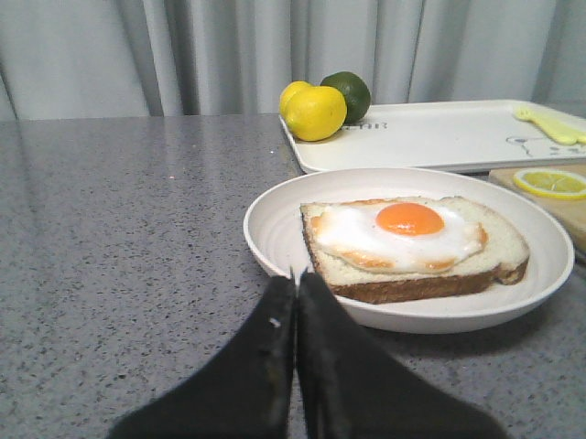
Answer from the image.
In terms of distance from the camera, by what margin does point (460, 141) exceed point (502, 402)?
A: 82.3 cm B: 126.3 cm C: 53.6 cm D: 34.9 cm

D: 34.9 cm

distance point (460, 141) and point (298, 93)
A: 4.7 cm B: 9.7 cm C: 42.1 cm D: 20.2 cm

D: 20.2 cm

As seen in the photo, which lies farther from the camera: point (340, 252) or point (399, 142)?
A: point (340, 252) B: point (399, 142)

B: point (399, 142)

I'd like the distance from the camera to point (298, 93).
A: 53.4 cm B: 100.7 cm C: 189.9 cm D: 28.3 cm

A: 53.4 cm

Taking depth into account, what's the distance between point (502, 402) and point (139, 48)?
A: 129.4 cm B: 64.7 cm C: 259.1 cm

B: 64.7 cm

